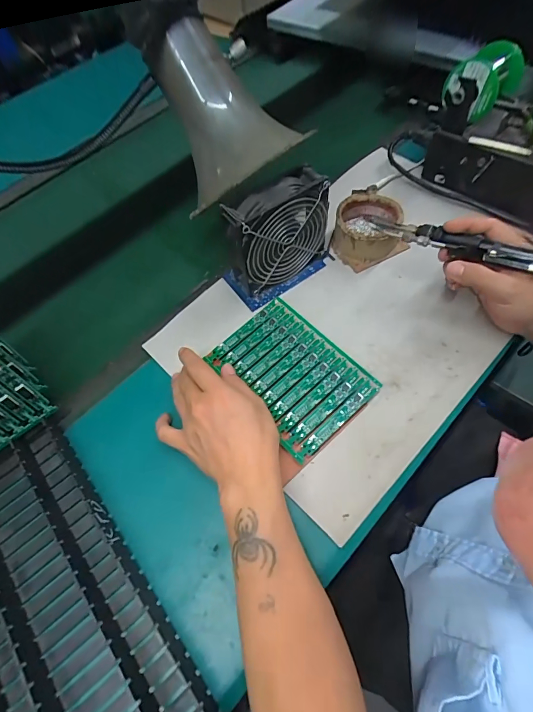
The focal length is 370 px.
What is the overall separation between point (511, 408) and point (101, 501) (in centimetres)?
71.5

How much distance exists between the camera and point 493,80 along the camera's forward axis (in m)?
0.473

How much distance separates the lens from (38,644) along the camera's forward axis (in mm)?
319

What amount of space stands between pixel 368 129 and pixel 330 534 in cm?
70.7

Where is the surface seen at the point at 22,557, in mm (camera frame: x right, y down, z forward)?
(-235, 194, 356)

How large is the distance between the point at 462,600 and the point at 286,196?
39.3 centimetres

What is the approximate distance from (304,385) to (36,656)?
33.8 cm

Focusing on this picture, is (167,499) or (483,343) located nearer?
(167,499)

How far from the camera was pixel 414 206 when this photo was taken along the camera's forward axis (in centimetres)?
54.6

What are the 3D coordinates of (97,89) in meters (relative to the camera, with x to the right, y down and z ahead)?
(-0.460, -0.724, 1.005)

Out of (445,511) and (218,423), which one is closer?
(218,423)

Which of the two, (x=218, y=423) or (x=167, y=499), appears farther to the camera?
(x=167, y=499)

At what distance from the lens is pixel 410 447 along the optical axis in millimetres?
374

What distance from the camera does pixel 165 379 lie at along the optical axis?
1.425 ft

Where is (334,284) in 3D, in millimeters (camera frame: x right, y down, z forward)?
(89, -93, 485)

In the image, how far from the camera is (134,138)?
0.710 meters

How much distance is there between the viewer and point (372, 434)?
382 mm

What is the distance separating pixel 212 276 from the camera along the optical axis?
0.509 meters

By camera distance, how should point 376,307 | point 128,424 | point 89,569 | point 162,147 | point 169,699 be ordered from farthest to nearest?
point 162,147
point 376,307
point 128,424
point 89,569
point 169,699

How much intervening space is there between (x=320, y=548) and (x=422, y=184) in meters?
0.512

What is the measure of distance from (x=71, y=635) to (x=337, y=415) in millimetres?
313

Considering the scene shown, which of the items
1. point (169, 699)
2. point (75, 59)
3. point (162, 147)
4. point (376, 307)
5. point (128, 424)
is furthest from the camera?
point (75, 59)

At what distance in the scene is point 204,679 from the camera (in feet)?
0.989
